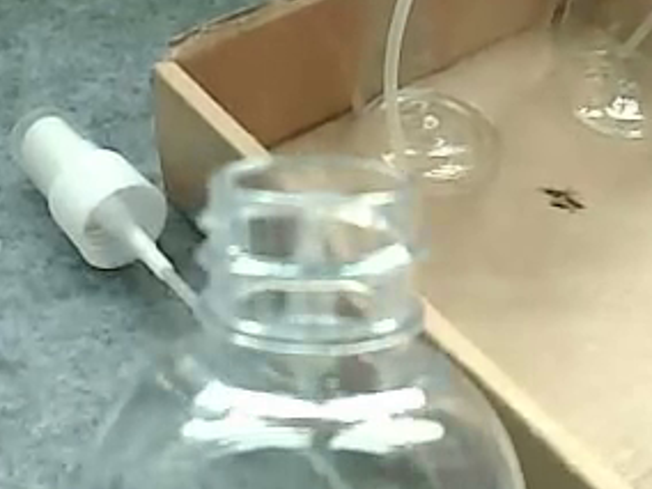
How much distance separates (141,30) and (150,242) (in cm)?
9.6

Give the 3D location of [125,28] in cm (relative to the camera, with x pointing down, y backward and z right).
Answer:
(-6.3, -30.2, -5.8)

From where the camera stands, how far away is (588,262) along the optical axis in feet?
0.83

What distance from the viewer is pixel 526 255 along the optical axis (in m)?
0.25

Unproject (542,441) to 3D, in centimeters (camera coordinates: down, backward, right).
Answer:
(3.2, -17.0, 3.5)

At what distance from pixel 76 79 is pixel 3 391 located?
0.344ft

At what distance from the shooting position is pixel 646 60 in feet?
0.92

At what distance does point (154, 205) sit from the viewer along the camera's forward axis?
236mm

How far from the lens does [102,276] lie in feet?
0.78

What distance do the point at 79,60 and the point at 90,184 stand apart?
7.5cm

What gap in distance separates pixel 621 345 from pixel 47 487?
129 mm

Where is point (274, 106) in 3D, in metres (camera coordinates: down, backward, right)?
(-0.034, -0.262, -0.013)

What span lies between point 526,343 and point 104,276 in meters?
0.10

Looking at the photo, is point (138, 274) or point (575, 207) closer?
point (138, 274)

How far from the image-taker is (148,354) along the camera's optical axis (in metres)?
0.23

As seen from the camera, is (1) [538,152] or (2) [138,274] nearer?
(2) [138,274]

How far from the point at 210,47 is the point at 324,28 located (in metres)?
0.04

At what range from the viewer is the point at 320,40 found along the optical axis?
26.0 centimetres

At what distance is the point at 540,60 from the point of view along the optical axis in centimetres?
30.3

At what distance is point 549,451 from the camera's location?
169 millimetres
